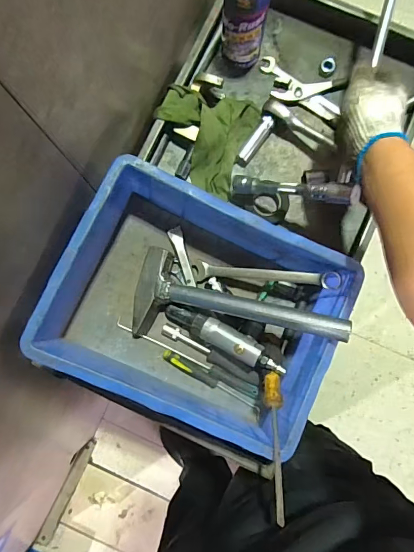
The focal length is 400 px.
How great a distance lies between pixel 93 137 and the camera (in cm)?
46.4

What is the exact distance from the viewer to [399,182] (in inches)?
15.16

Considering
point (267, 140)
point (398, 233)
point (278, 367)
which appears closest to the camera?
point (398, 233)

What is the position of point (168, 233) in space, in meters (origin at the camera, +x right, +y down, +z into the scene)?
(-0.056, -0.063, 0.592)

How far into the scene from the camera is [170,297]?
55.2 centimetres

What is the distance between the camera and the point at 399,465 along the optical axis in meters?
1.215

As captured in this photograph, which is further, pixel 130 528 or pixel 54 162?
pixel 130 528

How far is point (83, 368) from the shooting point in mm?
465

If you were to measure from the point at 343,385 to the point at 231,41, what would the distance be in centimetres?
107.0

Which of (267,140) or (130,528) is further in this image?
(130,528)

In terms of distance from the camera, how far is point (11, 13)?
275 millimetres

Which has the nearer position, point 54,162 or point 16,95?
point 16,95

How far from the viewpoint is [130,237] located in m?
0.589

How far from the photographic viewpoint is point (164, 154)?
0.641 meters

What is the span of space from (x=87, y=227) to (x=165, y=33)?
0.287m

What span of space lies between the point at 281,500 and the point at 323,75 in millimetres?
614

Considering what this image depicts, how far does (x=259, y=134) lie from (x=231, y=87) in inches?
4.03

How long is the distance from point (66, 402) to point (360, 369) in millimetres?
916

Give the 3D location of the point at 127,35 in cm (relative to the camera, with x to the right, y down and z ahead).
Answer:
(-8.6, -26.2, 43.9)

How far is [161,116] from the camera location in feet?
1.942

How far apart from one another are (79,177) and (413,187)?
359mm

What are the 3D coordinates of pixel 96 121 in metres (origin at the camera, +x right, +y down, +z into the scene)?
(-0.124, -0.174, 0.452)

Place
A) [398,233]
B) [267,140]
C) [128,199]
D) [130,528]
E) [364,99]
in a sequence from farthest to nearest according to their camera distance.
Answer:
[130,528] > [267,140] > [128,199] > [364,99] > [398,233]
